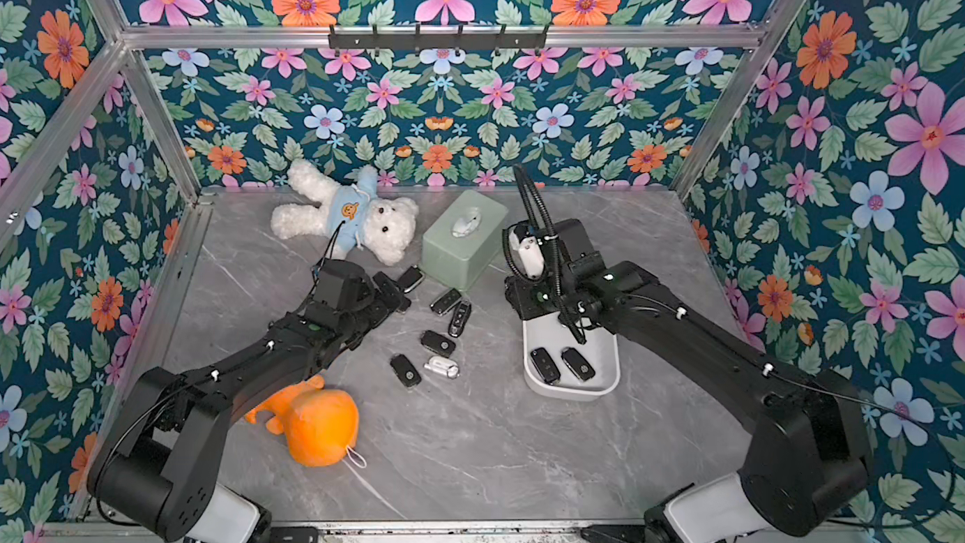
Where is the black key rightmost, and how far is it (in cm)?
(574, 360), 93.7 cm
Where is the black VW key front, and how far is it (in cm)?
(408, 376), 91.9 cm
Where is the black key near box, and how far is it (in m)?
(547, 369), 0.921 m
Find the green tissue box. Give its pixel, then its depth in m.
(468, 232), 1.048 m
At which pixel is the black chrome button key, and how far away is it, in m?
(445, 301), 1.007 m
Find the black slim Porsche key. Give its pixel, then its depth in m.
(461, 313), 0.996 m
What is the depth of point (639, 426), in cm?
87.1
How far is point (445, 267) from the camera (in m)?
1.047
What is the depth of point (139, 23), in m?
0.939
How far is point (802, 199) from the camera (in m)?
0.892
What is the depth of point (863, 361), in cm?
77.9
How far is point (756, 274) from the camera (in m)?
1.007
